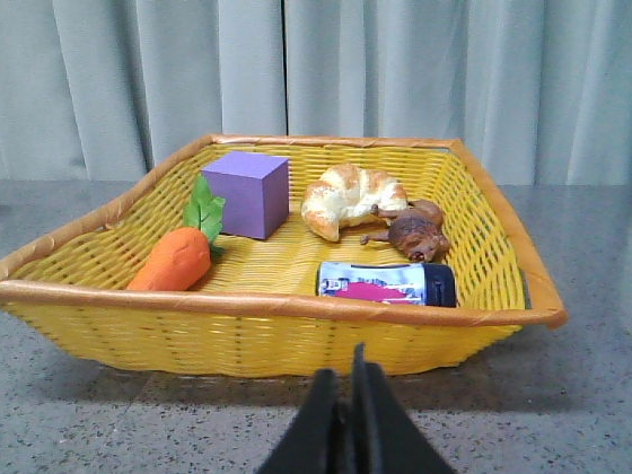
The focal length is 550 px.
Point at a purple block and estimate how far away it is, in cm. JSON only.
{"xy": [249, 180], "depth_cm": 47.9}
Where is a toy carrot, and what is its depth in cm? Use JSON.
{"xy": [180, 259], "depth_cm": 39.0}
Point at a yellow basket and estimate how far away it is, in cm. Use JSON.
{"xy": [253, 321], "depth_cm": 26.3}
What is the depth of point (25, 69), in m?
0.734
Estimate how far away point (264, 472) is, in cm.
7.6
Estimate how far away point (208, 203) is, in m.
0.458
